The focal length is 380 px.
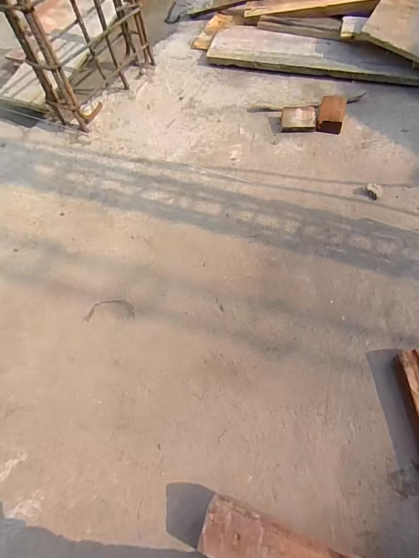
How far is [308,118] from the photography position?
86.0cm

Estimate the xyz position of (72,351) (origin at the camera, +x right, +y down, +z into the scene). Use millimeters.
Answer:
(-234, 120, 693)

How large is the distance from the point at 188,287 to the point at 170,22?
100.5cm

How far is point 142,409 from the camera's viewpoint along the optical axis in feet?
2.086

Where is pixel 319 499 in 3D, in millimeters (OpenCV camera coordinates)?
(157, 303, 551)

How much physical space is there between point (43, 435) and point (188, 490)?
24.1 centimetres

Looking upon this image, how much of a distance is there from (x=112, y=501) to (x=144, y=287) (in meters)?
0.333

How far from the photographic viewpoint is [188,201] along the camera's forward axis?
81.7 centimetres

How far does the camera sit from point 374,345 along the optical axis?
636 mm

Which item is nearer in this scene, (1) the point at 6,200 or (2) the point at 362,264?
(2) the point at 362,264

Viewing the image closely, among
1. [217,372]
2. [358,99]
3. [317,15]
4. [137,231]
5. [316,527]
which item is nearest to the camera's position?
[316,527]

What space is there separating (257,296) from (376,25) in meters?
0.777

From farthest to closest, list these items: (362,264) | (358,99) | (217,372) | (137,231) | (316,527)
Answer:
(358,99), (137,231), (362,264), (217,372), (316,527)

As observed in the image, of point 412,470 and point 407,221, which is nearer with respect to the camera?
point 412,470

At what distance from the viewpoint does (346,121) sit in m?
0.884

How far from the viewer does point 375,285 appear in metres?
0.682

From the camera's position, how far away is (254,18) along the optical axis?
107.1cm

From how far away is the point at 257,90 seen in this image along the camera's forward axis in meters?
0.966

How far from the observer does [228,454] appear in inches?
23.26

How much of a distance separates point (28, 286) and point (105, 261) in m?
0.150

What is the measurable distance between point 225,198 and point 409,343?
0.456 metres

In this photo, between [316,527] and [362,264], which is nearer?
[316,527]

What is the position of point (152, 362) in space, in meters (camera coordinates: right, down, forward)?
(-0.094, 0.137, 0.671)
